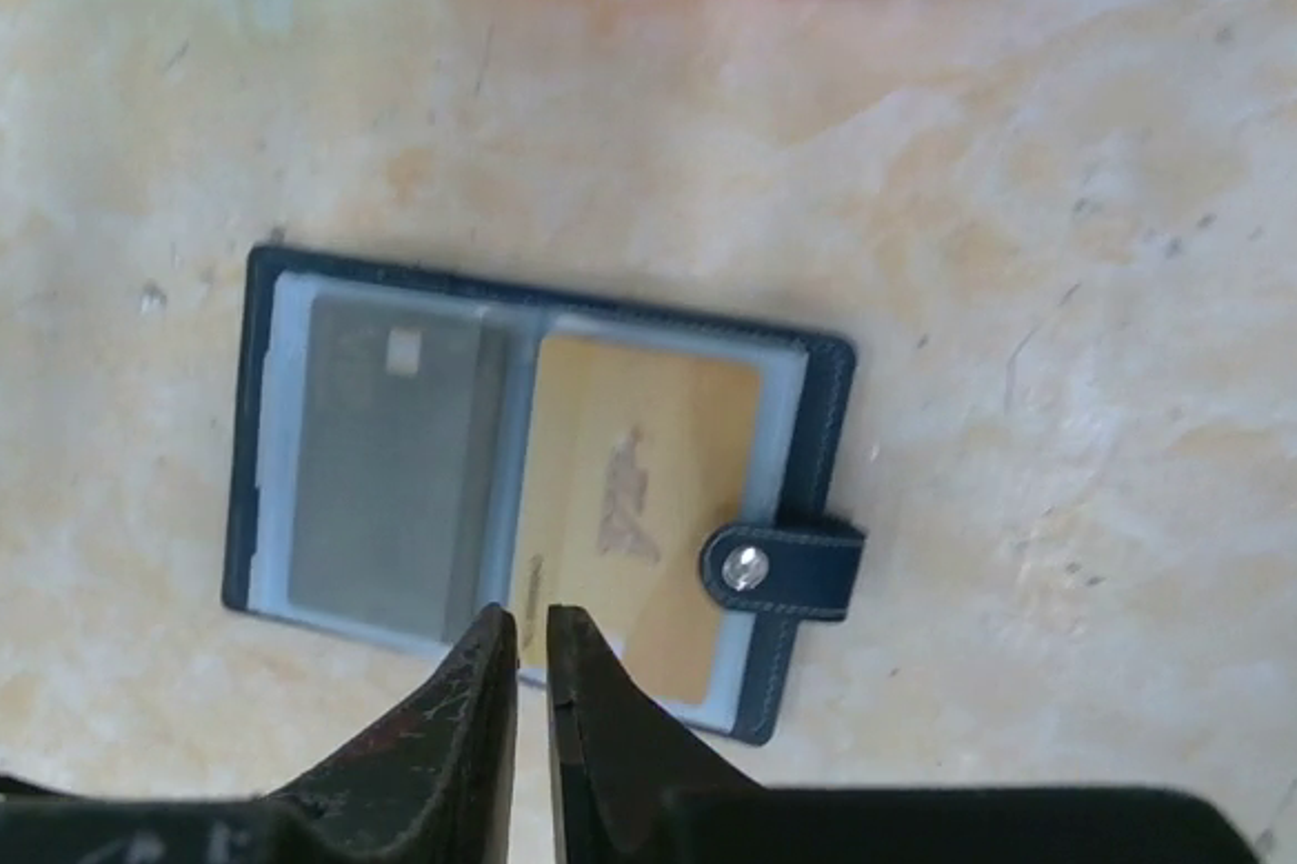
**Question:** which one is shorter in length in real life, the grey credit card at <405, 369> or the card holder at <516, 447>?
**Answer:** The grey credit card

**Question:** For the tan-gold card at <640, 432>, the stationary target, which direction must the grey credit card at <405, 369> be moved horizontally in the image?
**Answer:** Right

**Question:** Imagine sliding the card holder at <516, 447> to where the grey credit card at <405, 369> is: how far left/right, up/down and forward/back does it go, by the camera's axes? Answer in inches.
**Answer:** 1.1 in left; 0.8 in up; 0.1 in forward

